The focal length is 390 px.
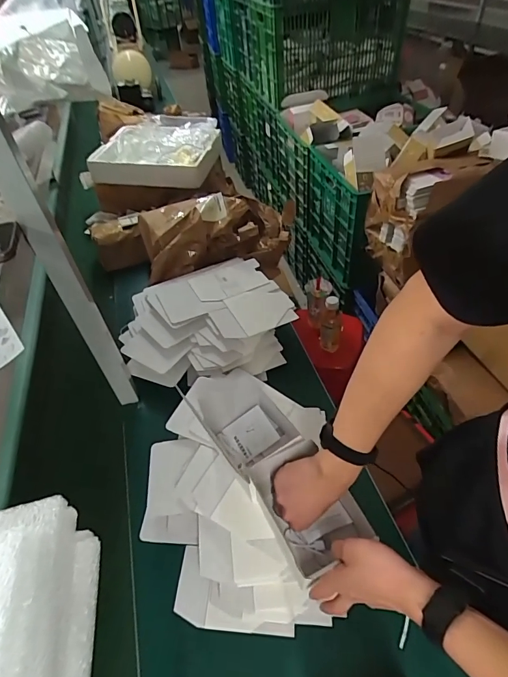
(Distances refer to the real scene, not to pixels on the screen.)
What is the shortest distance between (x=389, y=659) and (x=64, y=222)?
1.97 meters

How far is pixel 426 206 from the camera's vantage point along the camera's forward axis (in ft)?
3.60

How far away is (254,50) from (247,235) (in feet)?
5.88

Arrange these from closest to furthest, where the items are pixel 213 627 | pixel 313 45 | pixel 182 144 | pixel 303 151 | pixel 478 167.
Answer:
pixel 213 627, pixel 478 167, pixel 182 144, pixel 303 151, pixel 313 45

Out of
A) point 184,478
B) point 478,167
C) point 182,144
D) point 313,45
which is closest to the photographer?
point 184,478

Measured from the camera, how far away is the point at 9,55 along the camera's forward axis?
0.91 m

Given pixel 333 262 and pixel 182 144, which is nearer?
pixel 182 144

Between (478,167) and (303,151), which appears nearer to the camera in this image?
(478,167)

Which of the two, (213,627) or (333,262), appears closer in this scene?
(213,627)

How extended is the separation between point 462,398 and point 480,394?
4.8 centimetres

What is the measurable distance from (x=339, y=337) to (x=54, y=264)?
3.203 ft

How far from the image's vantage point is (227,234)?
1087 millimetres

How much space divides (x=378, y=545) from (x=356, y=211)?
3.799ft

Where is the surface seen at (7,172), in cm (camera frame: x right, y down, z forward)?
(-32.1, -21.7, 51.2)

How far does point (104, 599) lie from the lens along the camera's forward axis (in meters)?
0.72

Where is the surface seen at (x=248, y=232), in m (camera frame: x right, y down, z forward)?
(-0.017, -0.316, 1.175)

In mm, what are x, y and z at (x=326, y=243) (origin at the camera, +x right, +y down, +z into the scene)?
(324, -426, 1756)

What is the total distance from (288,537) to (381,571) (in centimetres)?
20.9

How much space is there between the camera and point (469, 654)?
13.27 inches

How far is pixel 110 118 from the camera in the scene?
1.67 m

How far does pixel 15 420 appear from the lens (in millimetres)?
611

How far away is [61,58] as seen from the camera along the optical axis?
0.90 m

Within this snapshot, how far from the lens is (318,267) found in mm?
1920
